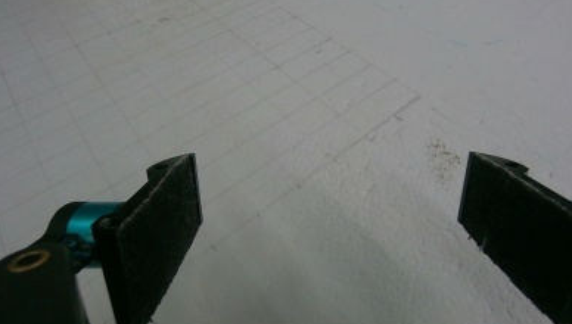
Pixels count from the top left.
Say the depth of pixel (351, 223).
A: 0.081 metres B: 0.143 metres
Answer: B: 0.143 metres
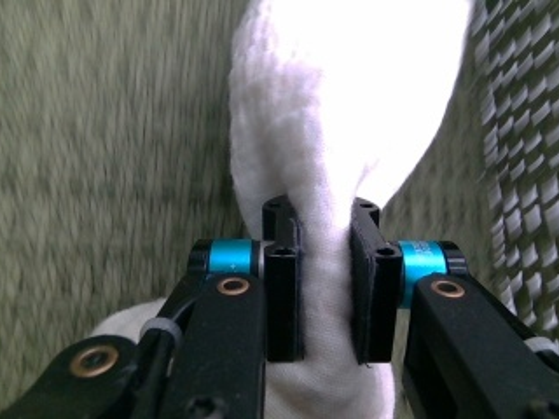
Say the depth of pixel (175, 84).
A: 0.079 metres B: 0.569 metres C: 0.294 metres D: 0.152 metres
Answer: D: 0.152 metres
